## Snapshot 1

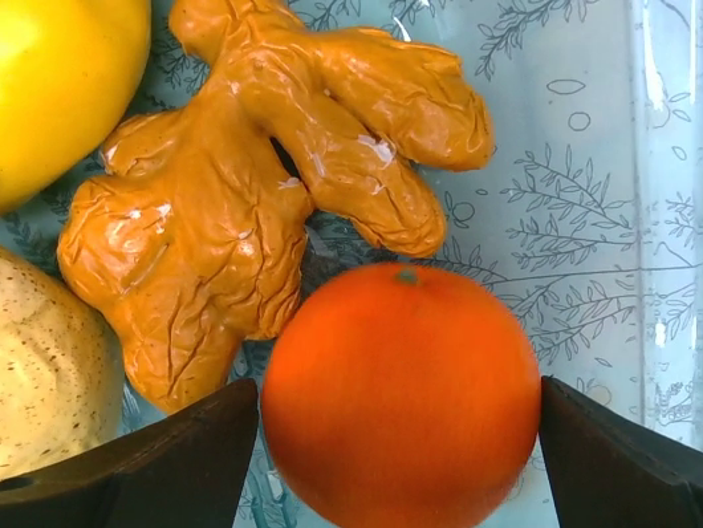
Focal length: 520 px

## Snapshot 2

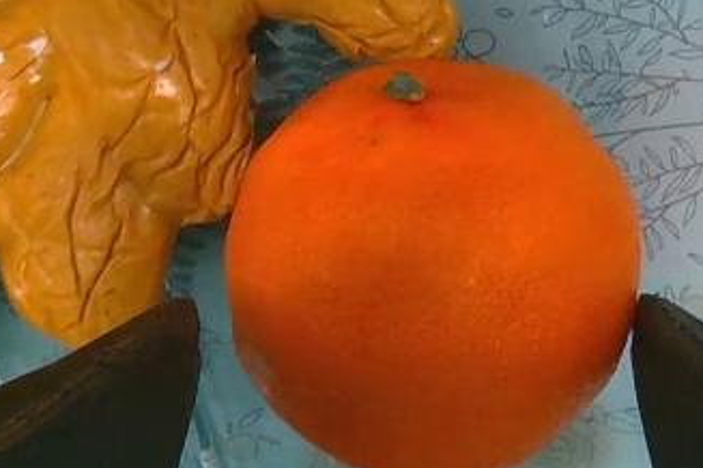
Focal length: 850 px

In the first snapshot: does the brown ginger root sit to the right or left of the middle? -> left
